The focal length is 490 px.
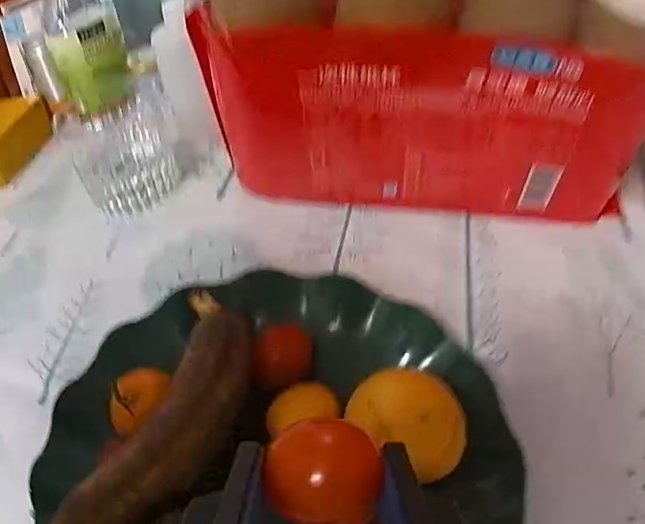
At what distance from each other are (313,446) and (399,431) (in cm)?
8.8

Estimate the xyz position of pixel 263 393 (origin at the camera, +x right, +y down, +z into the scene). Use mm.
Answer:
(-29, 64, 230)

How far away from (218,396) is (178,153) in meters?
0.24

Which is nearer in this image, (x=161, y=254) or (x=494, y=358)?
(x=494, y=358)

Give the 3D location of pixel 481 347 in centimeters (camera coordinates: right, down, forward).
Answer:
(9.2, 4.8, 26.5)

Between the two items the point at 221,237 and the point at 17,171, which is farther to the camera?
the point at 17,171

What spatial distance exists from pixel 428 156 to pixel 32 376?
29.0 cm

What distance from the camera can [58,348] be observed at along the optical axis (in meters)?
0.28

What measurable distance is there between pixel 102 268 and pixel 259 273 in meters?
0.13

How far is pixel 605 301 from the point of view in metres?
0.28

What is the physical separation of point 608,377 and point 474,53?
19.8 centimetres

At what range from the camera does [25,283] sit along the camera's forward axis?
12.60 inches

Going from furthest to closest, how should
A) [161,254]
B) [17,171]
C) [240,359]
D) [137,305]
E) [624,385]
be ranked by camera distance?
[17,171]
[161,254]
[137,305]
[624,385]
[240,359]

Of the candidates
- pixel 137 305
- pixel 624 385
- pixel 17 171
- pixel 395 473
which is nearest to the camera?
pixel 395 473

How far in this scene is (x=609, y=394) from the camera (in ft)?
0.78

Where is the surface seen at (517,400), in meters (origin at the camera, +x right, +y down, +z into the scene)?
(0.107, 0.074, 0.242)

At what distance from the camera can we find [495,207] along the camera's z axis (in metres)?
0.32

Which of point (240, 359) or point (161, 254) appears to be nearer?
point (240, 359)

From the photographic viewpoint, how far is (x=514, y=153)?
278 millimetres

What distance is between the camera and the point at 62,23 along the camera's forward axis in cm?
36.9

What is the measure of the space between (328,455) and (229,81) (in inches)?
8.98

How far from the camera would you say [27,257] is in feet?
1.11

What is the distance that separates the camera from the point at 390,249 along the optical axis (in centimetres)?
31.7
